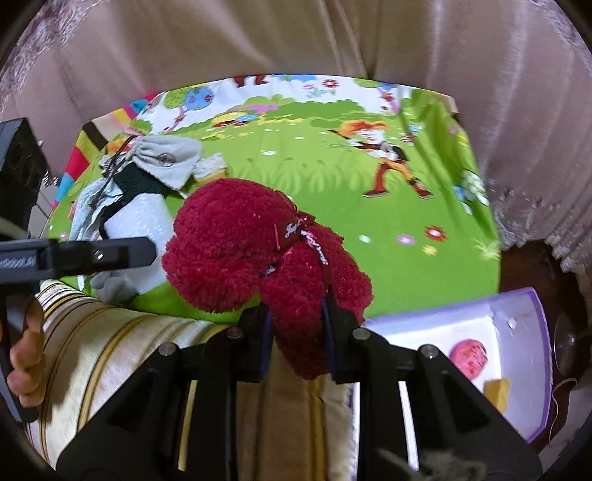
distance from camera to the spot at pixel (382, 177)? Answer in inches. Approximately 13.4 inches.
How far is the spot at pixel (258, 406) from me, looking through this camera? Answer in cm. About 11.2 centimeters.
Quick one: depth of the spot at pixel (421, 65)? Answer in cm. 42.4 centimeters, roughly.
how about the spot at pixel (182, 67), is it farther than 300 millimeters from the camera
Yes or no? Yes
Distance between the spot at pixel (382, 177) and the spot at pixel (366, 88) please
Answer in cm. Just about 37.6 centimeters.
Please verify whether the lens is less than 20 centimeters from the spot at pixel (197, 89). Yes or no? No
